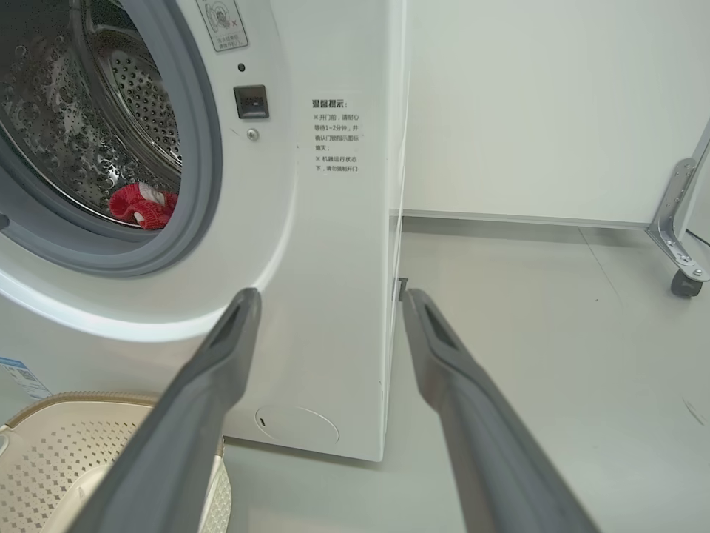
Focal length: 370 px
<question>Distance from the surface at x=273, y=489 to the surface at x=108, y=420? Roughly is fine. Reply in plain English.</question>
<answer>Roughly 22 cm.</answer>
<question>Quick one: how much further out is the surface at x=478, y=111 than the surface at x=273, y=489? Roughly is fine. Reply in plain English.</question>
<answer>Approximately 29 cm.</answer>
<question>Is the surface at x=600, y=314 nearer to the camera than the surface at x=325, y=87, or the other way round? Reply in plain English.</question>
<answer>The surface at x=325, y=87, by the look of it.</answer>
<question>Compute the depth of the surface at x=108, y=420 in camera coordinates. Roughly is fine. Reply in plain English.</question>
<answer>Roughly 41 cm from the viewpoint.</answer>
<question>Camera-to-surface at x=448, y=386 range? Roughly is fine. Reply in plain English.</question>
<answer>The camera is 8 cm from the surface at x=448, y=386.</answer>
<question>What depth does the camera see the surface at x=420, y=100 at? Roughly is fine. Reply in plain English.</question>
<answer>74 cm, roughly.</answer>
